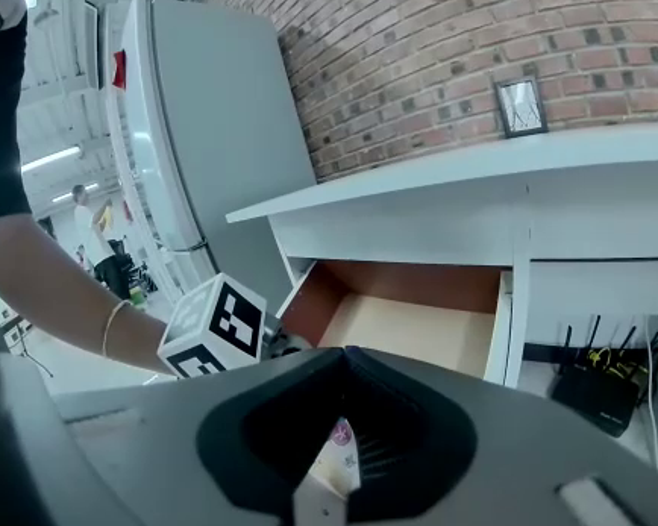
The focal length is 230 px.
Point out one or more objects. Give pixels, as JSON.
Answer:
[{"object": "thin pale slip", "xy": [316, 496]}]

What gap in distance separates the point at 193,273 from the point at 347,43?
3.017ft

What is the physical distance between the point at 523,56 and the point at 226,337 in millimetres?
809

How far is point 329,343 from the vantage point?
0.392 m

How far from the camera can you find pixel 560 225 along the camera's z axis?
0.111 m

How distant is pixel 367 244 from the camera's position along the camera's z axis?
9.28 inches

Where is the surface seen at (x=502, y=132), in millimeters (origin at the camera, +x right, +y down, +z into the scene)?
(461, -340, 450)

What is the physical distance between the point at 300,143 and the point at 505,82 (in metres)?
0.721

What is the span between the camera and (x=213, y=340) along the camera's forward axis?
15.7 cm

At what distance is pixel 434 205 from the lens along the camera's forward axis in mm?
166

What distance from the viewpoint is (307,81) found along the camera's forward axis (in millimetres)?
767

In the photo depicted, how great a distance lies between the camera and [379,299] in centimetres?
38.9

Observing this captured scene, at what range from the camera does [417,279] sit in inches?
11.27

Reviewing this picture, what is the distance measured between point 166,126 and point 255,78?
37.7 centimetres

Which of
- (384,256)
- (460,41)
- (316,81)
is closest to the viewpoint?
(384,256)

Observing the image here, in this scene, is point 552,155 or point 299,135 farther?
point 299,135

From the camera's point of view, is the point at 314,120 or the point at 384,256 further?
the point at 314,120

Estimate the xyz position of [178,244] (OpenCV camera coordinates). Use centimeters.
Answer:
(-46.3, -4.7, 63.7)
